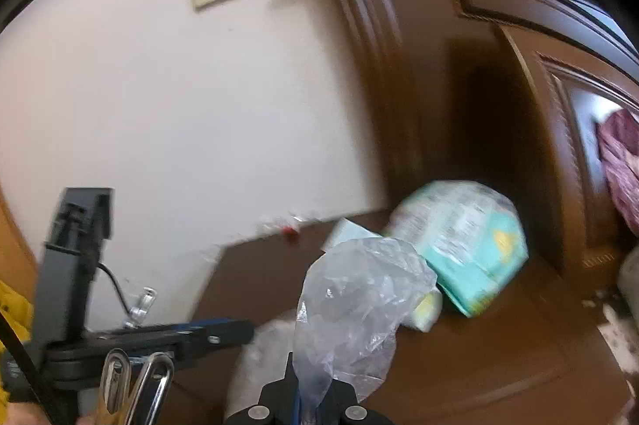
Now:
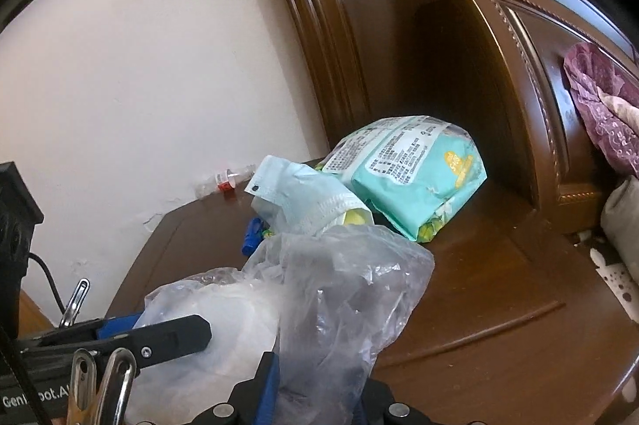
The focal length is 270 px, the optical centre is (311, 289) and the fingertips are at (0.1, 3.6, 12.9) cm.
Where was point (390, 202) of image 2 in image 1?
[452, 282]
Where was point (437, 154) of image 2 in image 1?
[489, 234]
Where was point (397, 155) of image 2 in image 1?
[458, 235]
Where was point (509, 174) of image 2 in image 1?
[544, 241]
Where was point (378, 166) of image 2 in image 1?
[443, 246]
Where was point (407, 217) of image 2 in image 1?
[465, 294]
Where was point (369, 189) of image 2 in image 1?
[436, 269]
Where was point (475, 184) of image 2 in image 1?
[519, 263]
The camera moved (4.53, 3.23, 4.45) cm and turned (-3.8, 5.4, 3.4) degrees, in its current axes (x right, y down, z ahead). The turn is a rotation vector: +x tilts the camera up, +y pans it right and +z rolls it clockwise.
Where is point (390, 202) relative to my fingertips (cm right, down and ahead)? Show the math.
Match in image 1: (452, 282)
Lens distortion: too large to triangulate
Depth ≈ 17.4 cm
Right of the camera ≈ 5.4 cm
Down from the camera ≈ -6.1 cm
From the fingertips = (right, down, depth) - fingertips = (5.4, -6.1, 17.4) - (0.1, 3.6, 12.9) = (5.3, -9.7, 4.5) cm
If I closed now, would that point be between the fingertips? no
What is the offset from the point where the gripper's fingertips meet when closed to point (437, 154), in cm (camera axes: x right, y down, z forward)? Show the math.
Match in image 1: (489, 234)
Lens distortion: too large to triangulate
Depth ≈ 18.7 cm
Right of the camera ≈ 10.5 cm
Down from the camera ≈ -11.3 cm
From the fingertips = (right, down, depth) - fingertips = (10.5, -11.3, 18.7) - (0.1, 3.6, 12.9) = (10.4, -14.9, 5.8) cm
If I closed now, would that point be between the fingertips? no
